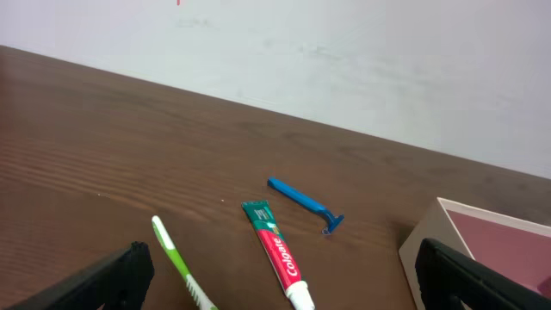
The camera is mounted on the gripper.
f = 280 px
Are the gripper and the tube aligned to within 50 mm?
Nope
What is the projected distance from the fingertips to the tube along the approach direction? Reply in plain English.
202 mm in the pointing direction.
